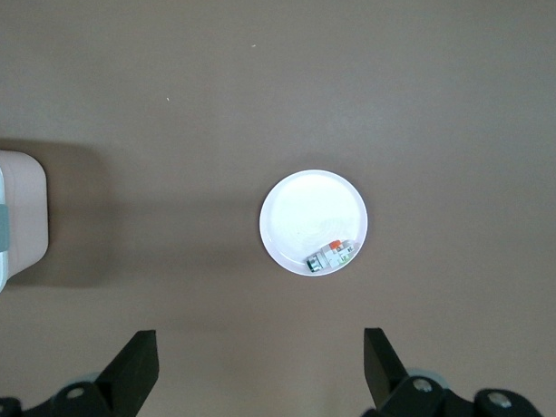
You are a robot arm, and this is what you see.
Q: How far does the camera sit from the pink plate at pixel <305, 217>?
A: about 614 mm
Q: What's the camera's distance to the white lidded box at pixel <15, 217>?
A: about 510 mm
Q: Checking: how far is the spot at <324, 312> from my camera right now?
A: about 641 mm
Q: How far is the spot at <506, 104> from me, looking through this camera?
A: about 581 mm
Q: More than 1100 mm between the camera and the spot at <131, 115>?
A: nope
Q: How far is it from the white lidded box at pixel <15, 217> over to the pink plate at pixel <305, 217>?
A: about 439 mm
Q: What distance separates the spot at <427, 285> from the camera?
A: about 630 mm
